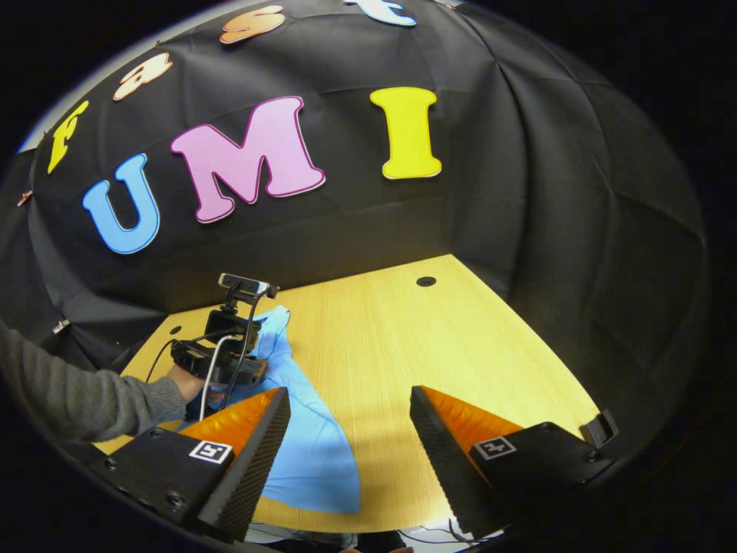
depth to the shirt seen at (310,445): 25.8 cm
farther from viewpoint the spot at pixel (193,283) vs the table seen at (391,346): The spot at pixel (193,283)
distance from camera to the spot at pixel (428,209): 67.5 cm
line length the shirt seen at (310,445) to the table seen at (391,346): 24.7 cm
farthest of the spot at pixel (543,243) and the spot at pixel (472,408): The spot at pixel (543,243)
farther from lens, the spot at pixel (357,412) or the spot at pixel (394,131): The spot at pixel (394,131)
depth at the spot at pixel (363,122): 50.0 cm
